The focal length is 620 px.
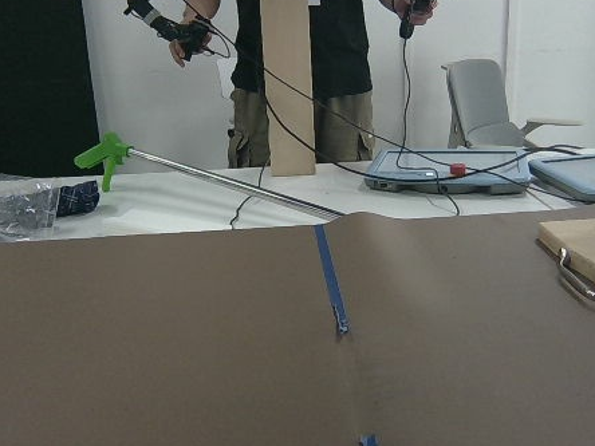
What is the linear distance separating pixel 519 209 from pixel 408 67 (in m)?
1.603

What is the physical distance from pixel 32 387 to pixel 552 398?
33.6 cm

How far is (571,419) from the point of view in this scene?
36.4 cm

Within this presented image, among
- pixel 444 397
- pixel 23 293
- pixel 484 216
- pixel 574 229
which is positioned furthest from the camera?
pixel 484 216

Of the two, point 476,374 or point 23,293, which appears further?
point 23,293

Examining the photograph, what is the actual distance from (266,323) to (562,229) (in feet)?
1.016

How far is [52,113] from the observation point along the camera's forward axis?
2.367m

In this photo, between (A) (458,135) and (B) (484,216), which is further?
(A) (458,135)

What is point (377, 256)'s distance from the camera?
60.4 cm

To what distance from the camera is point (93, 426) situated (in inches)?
14.97

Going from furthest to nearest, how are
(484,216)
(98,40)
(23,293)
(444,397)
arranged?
(98,40) → (484,216) → (23,293) → (444,397)

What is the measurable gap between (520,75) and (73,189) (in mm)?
2042

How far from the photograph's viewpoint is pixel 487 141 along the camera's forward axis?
2.201 meters

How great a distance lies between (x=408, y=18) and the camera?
4.620 feet

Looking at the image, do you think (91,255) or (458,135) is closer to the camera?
(91,255)

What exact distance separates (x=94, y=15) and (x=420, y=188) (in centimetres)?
172.8

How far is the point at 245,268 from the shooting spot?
0.591 m

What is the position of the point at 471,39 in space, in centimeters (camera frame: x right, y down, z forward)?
(70.4, -74.4, 249.8)

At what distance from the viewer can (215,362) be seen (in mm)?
440

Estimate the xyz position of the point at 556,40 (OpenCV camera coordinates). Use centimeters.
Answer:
(106.2, -74.6, 252.2)

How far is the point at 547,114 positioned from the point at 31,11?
2.089m

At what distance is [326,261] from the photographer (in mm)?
600

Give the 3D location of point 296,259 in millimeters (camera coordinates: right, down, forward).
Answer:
(-1, 35, 606)
